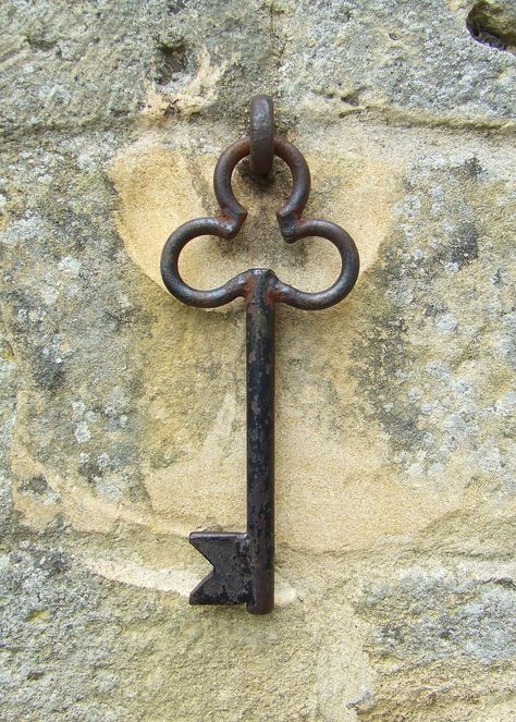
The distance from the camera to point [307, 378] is 712 millimeters.
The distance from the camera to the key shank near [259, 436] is 686 millimeters.
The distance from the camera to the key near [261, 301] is 683 millimeters.
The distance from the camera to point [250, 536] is 689 millimeters.
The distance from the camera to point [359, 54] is 708 millimeters.
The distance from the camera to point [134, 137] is 715 millimeters.
